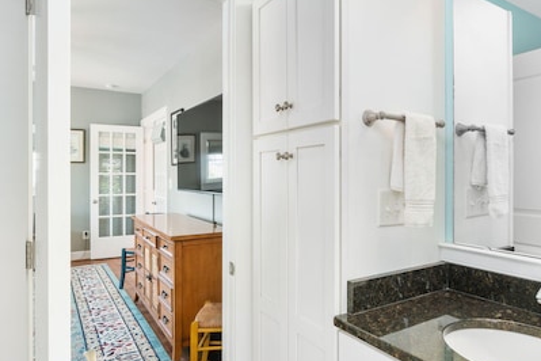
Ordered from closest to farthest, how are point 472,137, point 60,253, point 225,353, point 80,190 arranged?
1. point 60,253
2. point 472,137
3. point 225,353
4. point 80,190

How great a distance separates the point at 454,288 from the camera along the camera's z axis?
1.41m

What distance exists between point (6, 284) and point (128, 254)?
11.5 feet

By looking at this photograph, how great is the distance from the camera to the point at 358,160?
1234 millimetres

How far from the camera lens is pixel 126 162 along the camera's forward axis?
6.54 meters

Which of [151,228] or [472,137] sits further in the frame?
[151,228]

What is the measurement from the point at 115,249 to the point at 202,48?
3673mm

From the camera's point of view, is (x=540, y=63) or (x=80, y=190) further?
(x=80, y=190)

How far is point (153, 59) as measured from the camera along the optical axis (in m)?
4.81

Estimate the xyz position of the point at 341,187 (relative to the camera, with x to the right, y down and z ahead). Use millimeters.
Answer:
(226, 23, 1210)

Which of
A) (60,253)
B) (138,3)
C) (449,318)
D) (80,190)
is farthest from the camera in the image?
(80,190)

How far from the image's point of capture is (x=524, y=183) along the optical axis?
1.26m

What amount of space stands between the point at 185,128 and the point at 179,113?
296 millimetres

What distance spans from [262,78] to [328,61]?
0.50 metres

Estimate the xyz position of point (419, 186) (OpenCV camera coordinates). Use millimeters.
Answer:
(486, 20, 1213)

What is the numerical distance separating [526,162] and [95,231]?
6.09 m

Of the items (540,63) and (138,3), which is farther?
(138,3)

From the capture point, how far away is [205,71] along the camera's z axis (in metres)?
3.96

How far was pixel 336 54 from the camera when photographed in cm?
119

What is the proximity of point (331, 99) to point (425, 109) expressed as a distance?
423 millimetres

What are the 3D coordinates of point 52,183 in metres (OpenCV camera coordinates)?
(-0.37, 0.00, 0.74)

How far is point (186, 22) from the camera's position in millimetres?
3622

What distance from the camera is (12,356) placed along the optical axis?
1.46 metres
